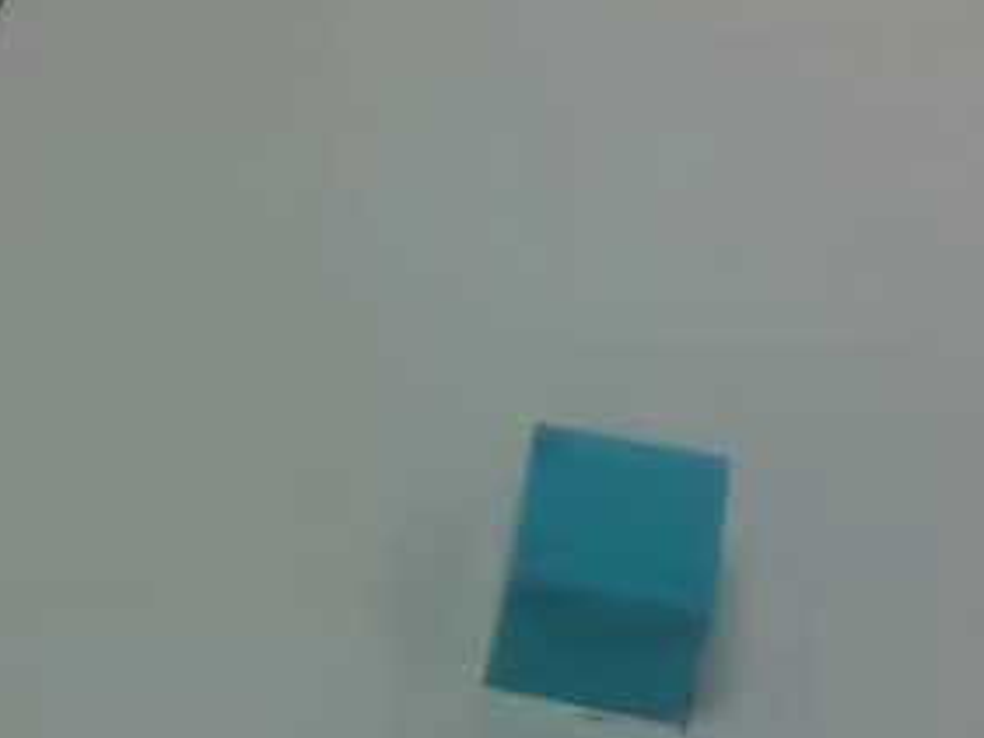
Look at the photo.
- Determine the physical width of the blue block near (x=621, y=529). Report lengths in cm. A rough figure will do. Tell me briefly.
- Roughly 4 centimetres.
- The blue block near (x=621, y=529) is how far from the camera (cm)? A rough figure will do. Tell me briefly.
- Around 40 centimetres.
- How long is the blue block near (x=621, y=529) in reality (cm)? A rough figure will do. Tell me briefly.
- Approximately 5 centimetres.
